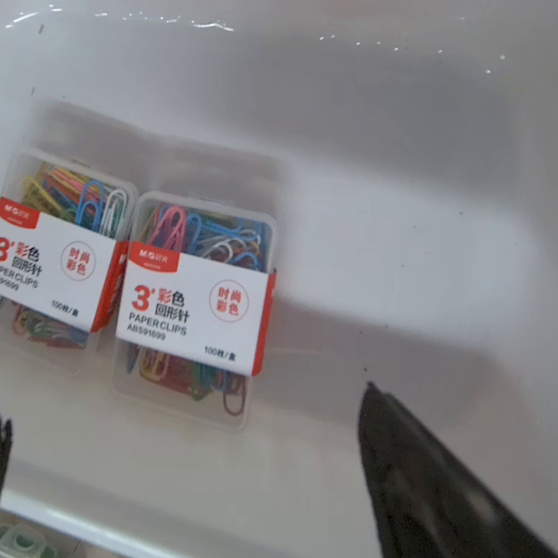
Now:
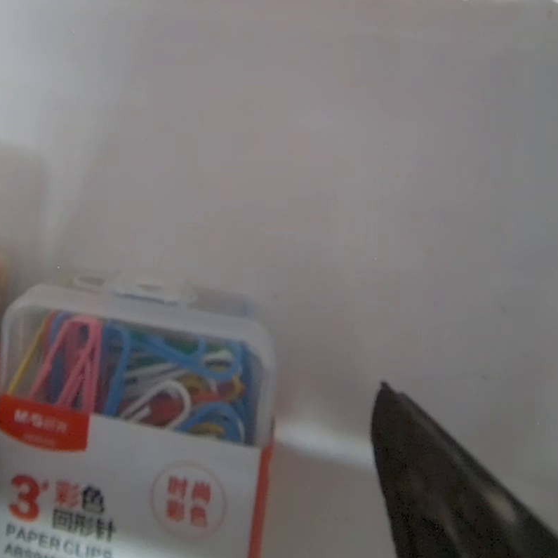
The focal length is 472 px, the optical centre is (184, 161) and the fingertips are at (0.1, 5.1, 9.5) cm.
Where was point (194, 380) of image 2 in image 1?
[235, 243]
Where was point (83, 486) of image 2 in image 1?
[173, 291]
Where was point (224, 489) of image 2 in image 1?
[248, 295]
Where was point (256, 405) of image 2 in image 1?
[265, 255]
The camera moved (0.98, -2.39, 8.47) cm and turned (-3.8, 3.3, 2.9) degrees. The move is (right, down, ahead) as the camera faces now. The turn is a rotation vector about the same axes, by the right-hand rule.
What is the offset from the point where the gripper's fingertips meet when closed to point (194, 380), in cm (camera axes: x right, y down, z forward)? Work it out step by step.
In image 1: (235, 243)
Lens distortion: small
Without the rotation = (235, 243) rotated by (3.8, -3.3, -2.9) degrees = (211, 209)
Parallax in y = 209 − 380 = -171 px
Pixels from centre = 209 − 161 = 48 px
Depth = (focal length × move down − pixels from centre × move ahead) / parallax = (472 × (-2.39) − 48 × 8.47) / (-171) = (-1128.08 − 406.56) / (-171) = -1534.64 / (-171) = 9.0 cm
Right of the camera ≈ 0.2 cm
Down from the camera ≈ 3.9 cm
From the fingertips = (right, down, depth) − fingertips = (0.2, 3.9, 9.0) − (0.1, 5.1, 9.5) = (0.1, -1.2, -0.5) cm
If I closed now, would that point be between the fingertips? maybe
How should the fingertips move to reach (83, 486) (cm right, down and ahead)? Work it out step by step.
In image 1: (173, 291)
Lens distortion: small
Without the rotation = (173, 291) rotated by (3.8, -3.3, -2.9) degrees = (152, 259)
Parallax in y = 259 − 486 = -227 px
Pixels from centre = 259 − 161 = 98 px
Depth = (focal length × move down − pixels from centre × move ahead) / parallax = (472 × (-2.39) − 98 × 8.47) / (-227) = (-1128.08 − 830.06) / (-227) = -1958.14 / (-227) = 8.6 cm
Right of the camera ≈ -1.9 cm
Down from the camera ≈ 5.6 cm
From the fingertips = (right, down, depth) − fingertips = (-1.9, 5.6, 8.6) − (0.1, 5.1, 9.5) = (-2.0, 0.5, -0.9) cm
If I closed now, would that point be between the fingertips? yes
